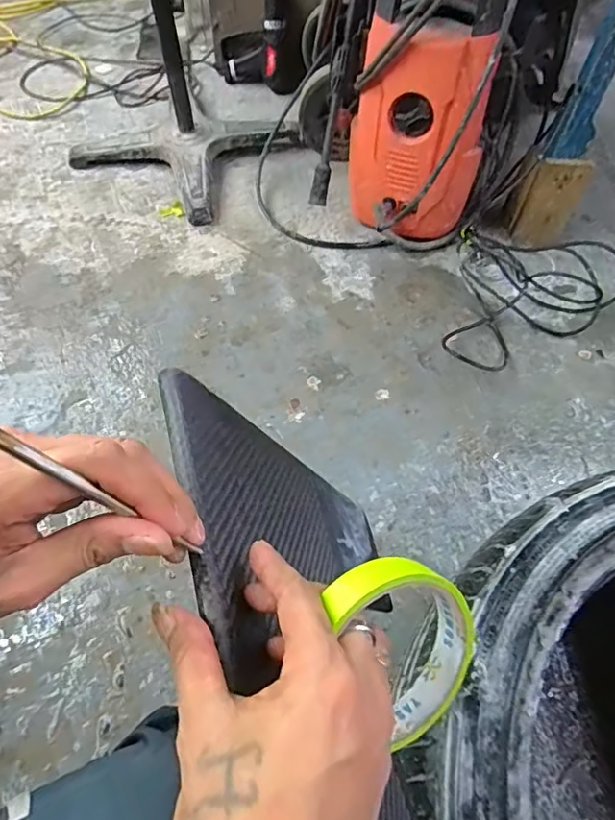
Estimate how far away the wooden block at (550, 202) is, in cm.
106.1
